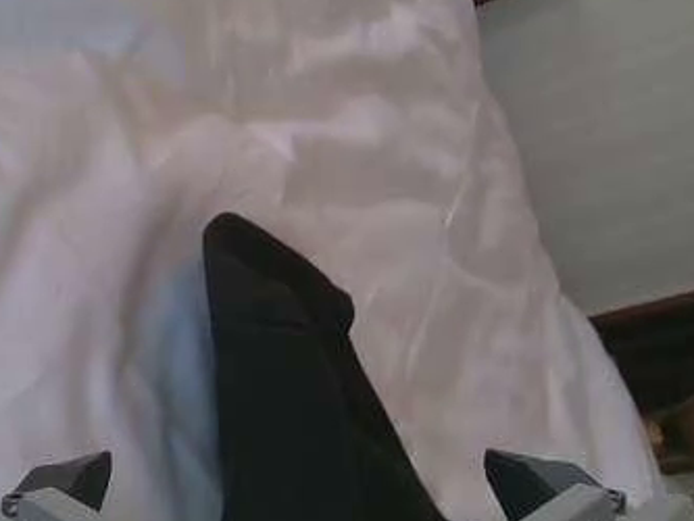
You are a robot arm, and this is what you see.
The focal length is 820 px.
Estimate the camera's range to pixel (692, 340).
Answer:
362.1 centimetres
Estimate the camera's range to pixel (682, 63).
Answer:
335.0 centimetres
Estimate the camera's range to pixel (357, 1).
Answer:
71.6 centimetres
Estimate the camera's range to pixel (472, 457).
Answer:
64.9 centimetres
